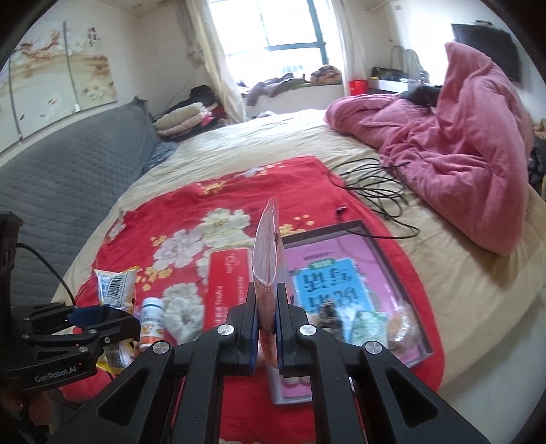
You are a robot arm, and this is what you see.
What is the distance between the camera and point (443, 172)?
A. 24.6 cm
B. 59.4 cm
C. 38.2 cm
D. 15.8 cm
C
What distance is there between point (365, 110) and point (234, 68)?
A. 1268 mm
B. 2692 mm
B
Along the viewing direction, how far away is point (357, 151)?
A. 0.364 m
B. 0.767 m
B
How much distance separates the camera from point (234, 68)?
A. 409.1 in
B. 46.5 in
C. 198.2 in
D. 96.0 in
D
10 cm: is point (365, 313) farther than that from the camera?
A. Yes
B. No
A
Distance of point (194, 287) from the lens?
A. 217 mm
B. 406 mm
B
